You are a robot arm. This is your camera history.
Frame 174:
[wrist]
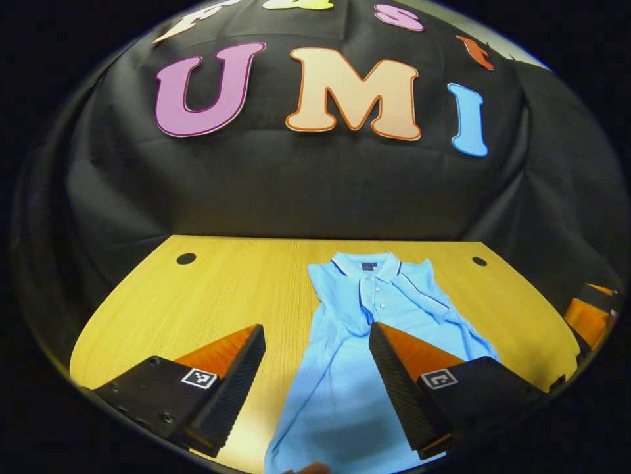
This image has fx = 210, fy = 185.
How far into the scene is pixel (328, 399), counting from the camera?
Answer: 18.0 cm
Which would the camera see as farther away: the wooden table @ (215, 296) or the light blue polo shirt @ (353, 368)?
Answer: the wooden table
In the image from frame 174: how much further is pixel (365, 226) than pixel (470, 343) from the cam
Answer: 33.1 cm
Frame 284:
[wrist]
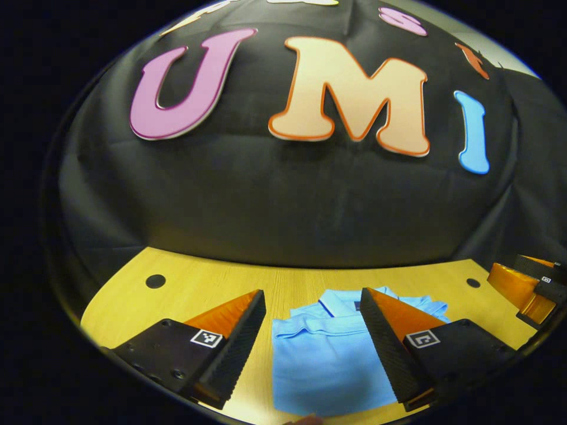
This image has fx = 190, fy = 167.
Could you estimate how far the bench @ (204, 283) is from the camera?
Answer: 34.2 cm
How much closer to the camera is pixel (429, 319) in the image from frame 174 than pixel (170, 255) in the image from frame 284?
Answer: 12.2 cm
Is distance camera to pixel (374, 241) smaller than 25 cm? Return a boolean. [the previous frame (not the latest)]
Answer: false
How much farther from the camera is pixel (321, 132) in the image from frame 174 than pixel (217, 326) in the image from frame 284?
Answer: 34.0 cm
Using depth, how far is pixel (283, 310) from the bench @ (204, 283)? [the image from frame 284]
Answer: 17.5 cm
